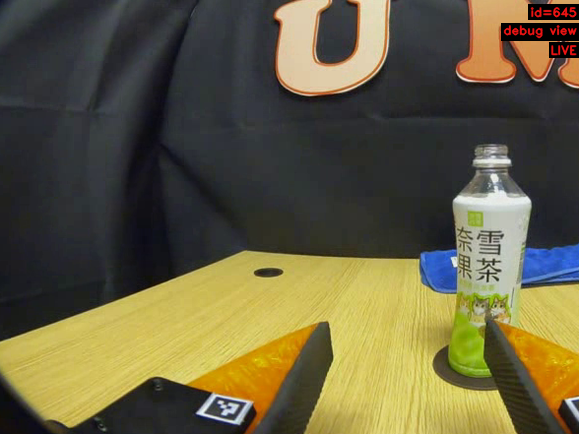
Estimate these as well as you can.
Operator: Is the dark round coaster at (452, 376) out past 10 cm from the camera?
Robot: yes
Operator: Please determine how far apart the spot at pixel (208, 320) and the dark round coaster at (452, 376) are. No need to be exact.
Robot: 30 cm
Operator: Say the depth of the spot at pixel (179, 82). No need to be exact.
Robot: 80 cm
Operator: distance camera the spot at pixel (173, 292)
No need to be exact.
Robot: 50 cm
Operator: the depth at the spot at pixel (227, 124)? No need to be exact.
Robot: 73 cm
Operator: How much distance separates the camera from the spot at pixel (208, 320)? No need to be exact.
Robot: 40 cm
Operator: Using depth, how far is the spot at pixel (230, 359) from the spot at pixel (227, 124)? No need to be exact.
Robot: 60 cm
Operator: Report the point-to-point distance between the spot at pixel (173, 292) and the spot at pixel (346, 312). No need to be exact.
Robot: 29 cm
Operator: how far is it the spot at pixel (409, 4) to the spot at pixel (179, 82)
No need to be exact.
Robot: 65 cm
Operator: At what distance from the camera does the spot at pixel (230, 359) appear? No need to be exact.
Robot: 30 cm
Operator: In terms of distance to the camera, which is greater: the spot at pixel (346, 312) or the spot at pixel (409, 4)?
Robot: the spot at pixel (409, 4)
